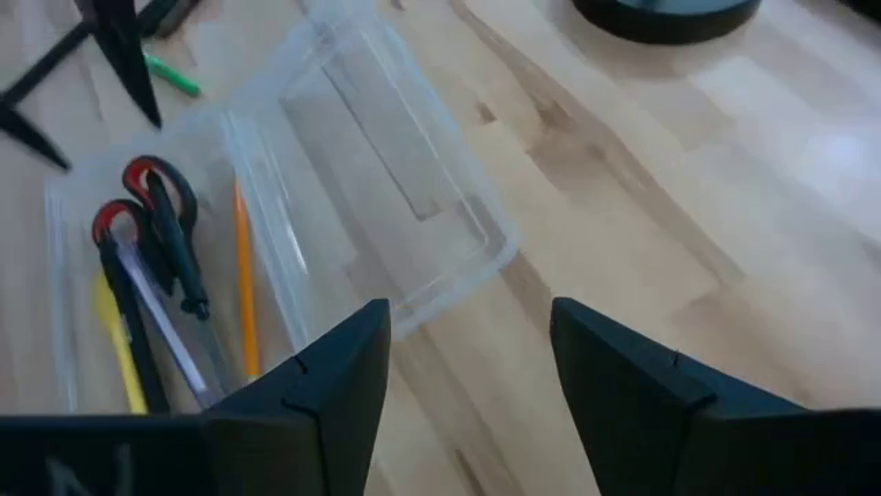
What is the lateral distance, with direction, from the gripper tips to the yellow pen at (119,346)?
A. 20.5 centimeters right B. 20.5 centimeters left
B
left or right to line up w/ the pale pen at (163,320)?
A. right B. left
B
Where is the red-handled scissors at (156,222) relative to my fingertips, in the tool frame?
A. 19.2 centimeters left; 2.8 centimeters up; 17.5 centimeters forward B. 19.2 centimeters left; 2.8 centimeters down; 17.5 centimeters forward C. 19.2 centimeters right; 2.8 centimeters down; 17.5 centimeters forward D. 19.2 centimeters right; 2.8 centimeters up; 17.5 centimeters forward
B
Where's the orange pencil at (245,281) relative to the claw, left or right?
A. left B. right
A
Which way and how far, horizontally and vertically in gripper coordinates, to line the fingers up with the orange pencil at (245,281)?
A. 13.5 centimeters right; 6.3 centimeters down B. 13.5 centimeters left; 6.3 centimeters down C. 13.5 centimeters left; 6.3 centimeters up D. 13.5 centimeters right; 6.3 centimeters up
B
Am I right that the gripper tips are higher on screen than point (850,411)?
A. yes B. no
A
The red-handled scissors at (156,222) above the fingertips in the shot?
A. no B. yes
B
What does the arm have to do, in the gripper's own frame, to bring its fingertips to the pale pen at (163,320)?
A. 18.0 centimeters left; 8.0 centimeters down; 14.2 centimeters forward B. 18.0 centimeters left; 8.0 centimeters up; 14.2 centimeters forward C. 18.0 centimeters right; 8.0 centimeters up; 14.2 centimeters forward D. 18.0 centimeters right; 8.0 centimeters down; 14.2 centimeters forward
A
